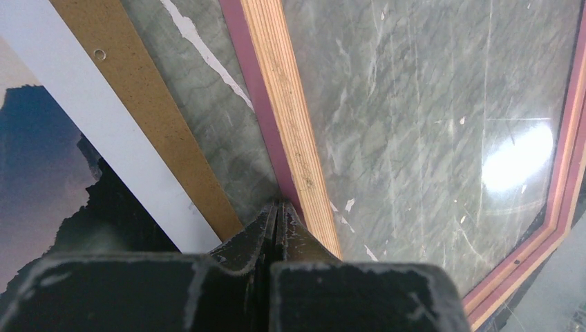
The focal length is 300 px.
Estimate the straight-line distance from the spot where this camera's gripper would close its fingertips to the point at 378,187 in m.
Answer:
0.07

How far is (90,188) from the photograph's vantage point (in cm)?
10.5

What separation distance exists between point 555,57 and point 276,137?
0.28 metres

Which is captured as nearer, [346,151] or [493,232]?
[346,151]

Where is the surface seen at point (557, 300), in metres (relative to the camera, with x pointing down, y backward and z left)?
(0.234, -0.522, -0.468)

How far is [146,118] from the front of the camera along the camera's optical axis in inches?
4.25

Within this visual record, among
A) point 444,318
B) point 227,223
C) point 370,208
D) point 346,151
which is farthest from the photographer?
point 370,208

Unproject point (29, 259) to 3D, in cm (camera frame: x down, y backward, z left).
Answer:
(3.2, -10.2, 9.1)

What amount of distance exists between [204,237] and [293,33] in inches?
3.90

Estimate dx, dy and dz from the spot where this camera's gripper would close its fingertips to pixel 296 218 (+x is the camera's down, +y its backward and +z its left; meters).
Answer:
(0.002, 0.036, -0.008)

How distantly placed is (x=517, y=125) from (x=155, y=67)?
0.29 m

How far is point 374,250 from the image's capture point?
0.21m

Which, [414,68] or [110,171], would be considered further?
[414,68]

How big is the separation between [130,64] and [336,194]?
0.12 m

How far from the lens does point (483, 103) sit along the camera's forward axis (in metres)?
0.23

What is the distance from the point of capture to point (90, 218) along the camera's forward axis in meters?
0.11

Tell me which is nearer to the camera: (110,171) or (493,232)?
(110,171)

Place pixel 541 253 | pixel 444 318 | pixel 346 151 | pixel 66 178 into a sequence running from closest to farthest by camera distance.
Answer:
pixel 444 318 < pixel 66 178 < pixel 346 151 < pixel 541 253

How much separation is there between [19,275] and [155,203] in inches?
1.92

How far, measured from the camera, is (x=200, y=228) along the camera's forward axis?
13.1 centimetres

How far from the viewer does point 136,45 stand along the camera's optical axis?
0.10 meters

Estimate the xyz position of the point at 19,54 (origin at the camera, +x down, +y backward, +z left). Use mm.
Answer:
(-33, -86, 80)

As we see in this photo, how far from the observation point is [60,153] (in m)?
0.10

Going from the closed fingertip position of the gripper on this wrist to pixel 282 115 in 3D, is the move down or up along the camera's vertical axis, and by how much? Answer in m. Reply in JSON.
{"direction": "up", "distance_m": 0.040}

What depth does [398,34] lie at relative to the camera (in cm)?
16.3

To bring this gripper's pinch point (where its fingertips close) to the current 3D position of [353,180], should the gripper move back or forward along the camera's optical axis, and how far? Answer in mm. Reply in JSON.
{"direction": "forward", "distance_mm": 29}
